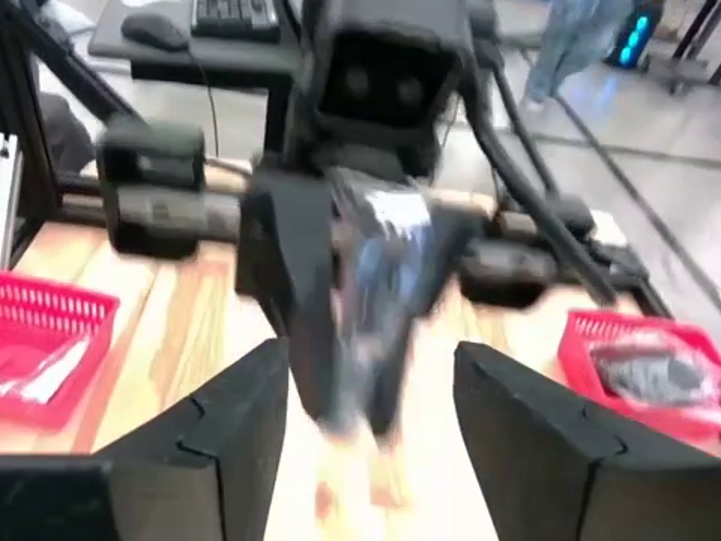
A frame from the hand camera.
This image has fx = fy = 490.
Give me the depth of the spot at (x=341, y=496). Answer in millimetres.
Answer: 384
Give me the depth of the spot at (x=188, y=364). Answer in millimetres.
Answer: 441
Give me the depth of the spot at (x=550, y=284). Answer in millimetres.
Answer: 211
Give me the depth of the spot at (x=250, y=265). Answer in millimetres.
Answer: 174
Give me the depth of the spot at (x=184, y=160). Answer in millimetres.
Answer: 164
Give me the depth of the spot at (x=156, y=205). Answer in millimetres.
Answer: 171
